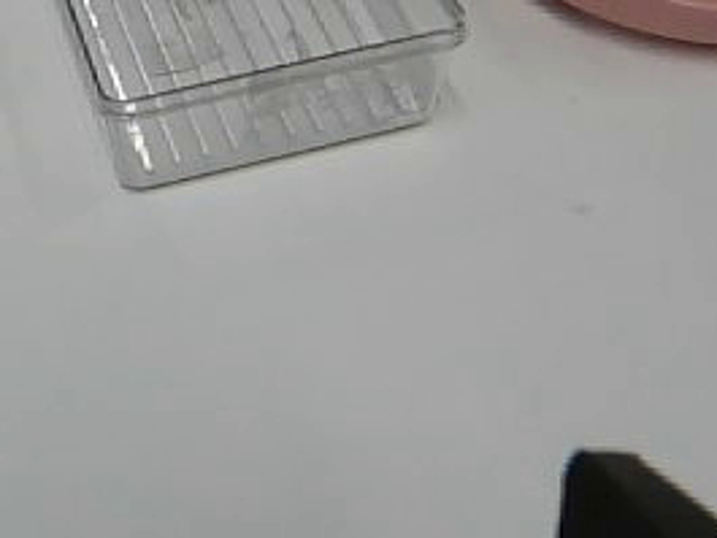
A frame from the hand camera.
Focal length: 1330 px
The photo places pixel (90,77) at a depth of 17 in.
Seen from the camera, pixel (169,66) lies at a depth of 20 in.
The estimated depth of pixel (458,498) from the camera is 16 in.
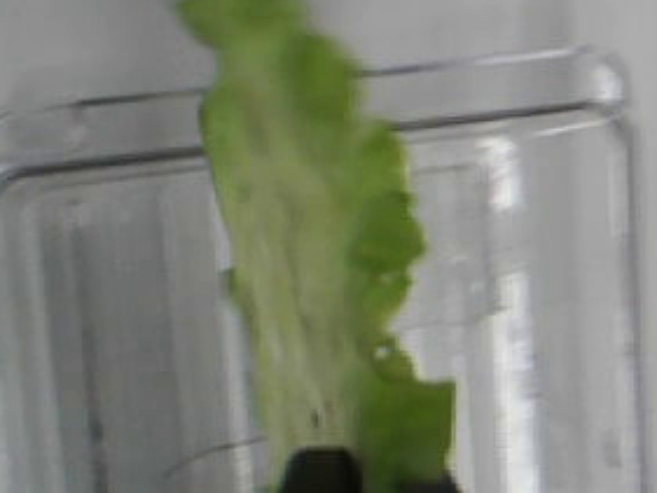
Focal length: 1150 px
The photo places pixel (171,171) at a depth of 11 in.
Seen from the camera, pixel (115,379) lies at a depth of 11 in.
The estimated depth of pixel (195,445) from the camera is 11 in.
